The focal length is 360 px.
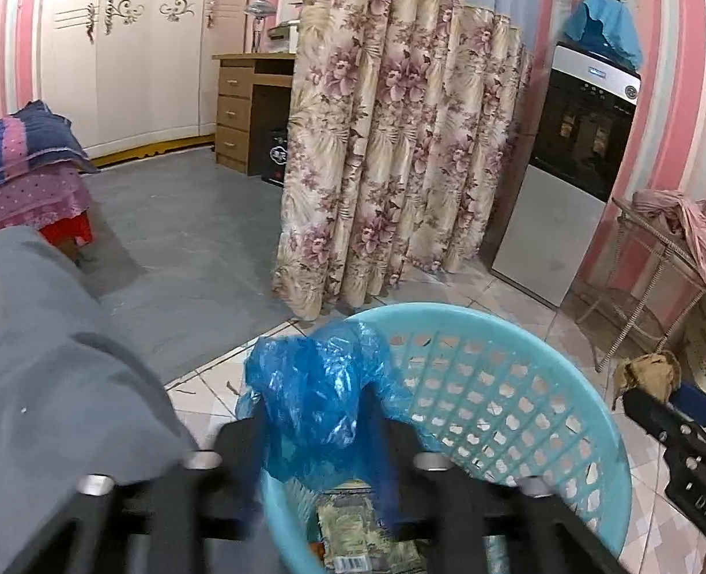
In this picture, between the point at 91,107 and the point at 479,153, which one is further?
the point at 91,107

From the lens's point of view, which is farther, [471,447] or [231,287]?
[231,287]

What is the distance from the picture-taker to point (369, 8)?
56.4 cm

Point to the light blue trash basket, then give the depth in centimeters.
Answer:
(518, 402), 28.2 centimeters

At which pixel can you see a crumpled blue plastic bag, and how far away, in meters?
(316,395), 0.103 meters

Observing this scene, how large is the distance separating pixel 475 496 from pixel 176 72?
283.4 cm

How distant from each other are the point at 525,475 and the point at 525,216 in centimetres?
122.3

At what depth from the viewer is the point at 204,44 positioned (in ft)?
6.696

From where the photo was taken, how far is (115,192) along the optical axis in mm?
1605

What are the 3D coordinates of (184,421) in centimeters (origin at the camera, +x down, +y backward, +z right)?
(29.4, -68.0, -36.6)

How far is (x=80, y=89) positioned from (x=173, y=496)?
261.5cm

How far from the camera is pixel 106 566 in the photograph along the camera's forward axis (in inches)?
1.42

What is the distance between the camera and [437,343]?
0.296m

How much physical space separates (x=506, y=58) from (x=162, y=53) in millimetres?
2242

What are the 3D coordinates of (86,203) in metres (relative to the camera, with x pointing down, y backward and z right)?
(-0.276, -0.859, -0.818)

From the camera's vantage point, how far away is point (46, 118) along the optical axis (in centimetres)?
90.1

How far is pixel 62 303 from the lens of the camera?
8.71 inches

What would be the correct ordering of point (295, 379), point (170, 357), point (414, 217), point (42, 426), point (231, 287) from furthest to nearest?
point (231, 287) > point (414, 217) > point (170, 357) > point (42, 426) > point (295, 379)

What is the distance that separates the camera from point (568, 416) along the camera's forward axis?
23.8cm
